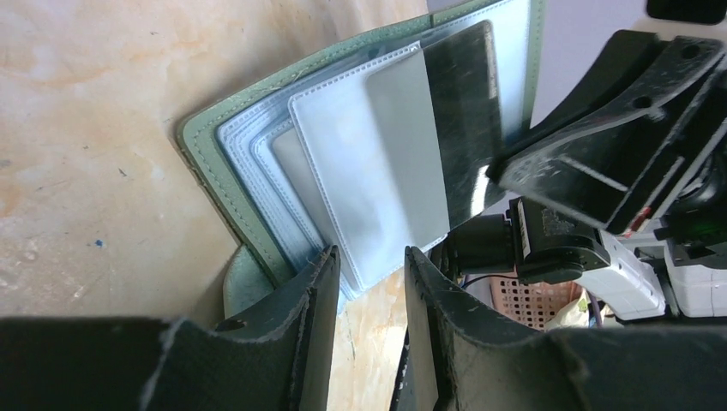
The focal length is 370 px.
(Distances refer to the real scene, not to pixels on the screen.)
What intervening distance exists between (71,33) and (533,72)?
16.3 centimetres

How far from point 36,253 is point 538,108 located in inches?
25.92

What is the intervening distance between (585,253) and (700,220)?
3.26 inches

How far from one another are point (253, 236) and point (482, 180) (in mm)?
110

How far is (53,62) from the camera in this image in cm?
7.4

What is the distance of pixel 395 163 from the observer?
147 millimetres

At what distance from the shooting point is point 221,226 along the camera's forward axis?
11.1 cm

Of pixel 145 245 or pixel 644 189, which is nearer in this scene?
pixel 145 245

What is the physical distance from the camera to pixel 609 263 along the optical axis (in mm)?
344

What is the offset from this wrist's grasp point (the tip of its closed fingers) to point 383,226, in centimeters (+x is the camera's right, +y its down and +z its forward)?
(0.6, -1.0, 0.9)

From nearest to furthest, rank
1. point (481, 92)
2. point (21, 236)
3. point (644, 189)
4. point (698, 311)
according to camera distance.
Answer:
point (21, 236) → point (481, 92) → point (644, 189) → point (698, 311)

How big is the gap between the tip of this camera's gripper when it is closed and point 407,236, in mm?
27

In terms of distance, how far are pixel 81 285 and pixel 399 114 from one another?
106 mm

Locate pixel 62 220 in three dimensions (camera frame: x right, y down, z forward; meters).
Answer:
(-0.060, 0.003, 0.072)

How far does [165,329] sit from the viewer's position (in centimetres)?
3.3

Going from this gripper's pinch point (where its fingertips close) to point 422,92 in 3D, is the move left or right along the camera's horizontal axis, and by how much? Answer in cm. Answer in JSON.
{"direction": "right", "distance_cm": 1.9}

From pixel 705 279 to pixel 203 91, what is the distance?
485mm

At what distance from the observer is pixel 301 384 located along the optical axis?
0.237ft

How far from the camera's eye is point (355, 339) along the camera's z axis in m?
0.189

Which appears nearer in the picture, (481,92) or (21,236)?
(21,236)

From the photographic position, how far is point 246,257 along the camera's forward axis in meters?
0.117

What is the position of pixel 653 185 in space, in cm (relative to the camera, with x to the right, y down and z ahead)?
(14.6, -1.0, 18.8)

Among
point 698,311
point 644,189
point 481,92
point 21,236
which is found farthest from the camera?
point 698,311

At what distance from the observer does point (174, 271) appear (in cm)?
9.4

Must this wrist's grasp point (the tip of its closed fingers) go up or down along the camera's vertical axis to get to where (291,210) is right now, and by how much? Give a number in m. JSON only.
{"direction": "up", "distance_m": 0.018}

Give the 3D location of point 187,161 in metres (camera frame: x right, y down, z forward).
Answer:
(-0.050, -0.012, 0.102)

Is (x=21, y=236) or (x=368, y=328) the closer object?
(x=21, y=236)
